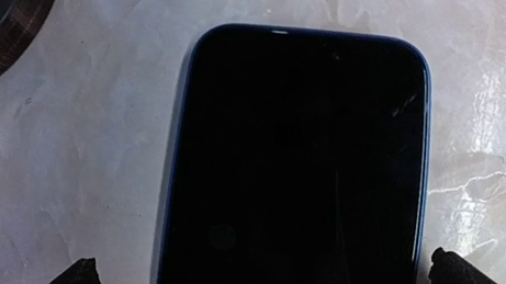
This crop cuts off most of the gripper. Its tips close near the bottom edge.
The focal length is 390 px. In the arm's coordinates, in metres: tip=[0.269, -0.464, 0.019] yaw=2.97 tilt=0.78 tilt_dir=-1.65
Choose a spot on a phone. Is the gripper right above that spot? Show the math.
Phone: at (290, 233)
Where the gripper would land: (267, 279)
Error right in the image ≈ 0.007 m
Error up in the image ≈ 0.013 m
Image right, in the arm's axes = (cos(yaw), sin(yaw)) = (cos(2.97), sin(2.97)) = (-0.985, 0.171)
Image up, in the arm's axes = (-sin(yaw), cos(yaw)) = (-0.171, -0.985)
Move = error right × image right + error up × image up = 0.007 × (-0.985, 0.171) + 0.013 × (-0.171, -0.985) = (-0.009, -0.012) m
Goal = tip + move = (0.269, -0.464) + (-0.009, -0.012) = (0.260, -0.476) m
Length of the move = √((-0.009)² + (-0.012)²) = 0.015 m
Lined up (within 0.02 m)? 0.015 < 0.02, so yes
